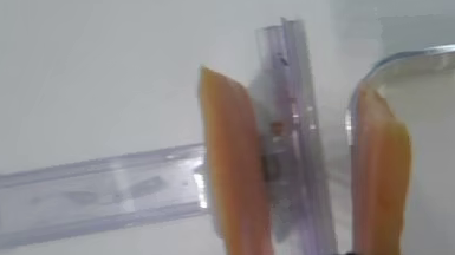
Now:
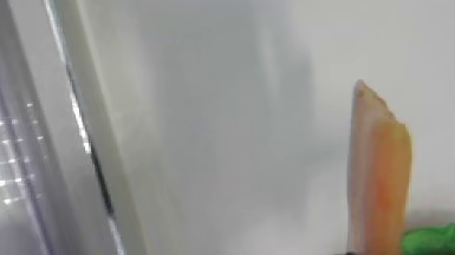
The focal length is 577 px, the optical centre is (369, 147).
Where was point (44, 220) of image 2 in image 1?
out of view
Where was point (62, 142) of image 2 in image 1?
out of view
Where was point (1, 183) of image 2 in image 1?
out of view
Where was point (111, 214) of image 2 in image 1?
out of view
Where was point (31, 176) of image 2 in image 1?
out of view
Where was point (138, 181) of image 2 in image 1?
out of view
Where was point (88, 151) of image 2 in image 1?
out of view
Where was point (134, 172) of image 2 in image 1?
out of view
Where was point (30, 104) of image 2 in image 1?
out of view
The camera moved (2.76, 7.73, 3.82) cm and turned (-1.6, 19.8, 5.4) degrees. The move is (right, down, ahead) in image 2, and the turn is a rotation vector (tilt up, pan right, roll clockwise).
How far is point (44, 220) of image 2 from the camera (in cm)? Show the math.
In image 1: out of view, so can't triangulate
Depth: about 23.8 cm
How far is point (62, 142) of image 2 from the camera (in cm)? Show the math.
In image 1: out of view, so can't triangulate
Depth: about 23.8 cm
